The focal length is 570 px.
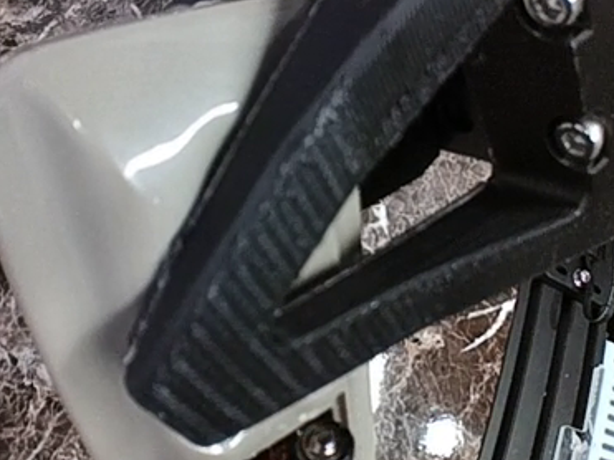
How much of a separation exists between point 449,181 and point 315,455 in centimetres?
32.5

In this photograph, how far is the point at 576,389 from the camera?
356 millimetres

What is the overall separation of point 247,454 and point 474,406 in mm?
285

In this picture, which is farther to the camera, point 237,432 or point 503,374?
point 503,374

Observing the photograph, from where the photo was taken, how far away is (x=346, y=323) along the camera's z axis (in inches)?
2.57

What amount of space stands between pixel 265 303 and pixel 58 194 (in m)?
0.02

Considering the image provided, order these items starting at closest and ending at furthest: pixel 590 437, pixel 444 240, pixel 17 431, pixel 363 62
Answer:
pixel 363 62
pixel 444 240
pixel 17 431
pixel 590 437

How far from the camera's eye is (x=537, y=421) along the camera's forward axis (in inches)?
13.29

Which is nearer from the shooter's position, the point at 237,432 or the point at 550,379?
the point at 237,432

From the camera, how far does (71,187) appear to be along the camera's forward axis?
2.07 inches

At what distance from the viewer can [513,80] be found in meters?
0.07

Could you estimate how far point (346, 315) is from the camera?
2.57 inches

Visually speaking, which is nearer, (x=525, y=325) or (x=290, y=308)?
(x=290, y=308)

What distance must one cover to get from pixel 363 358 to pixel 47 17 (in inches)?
14.13

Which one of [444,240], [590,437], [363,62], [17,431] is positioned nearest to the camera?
[363,62]

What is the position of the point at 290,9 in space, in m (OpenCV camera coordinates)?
(-0.002, -0.025, 0.061)

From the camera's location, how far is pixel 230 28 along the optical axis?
0.06 metres

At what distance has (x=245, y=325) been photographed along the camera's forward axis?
5.7 centimetres

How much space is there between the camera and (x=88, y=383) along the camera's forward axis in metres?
0.06

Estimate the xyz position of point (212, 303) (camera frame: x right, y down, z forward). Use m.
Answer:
(-0.009, 0.007, 0.054)

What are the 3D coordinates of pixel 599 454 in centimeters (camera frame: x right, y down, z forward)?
(20.3, 15.8, 34.0)

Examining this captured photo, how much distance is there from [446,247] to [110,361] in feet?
0.14
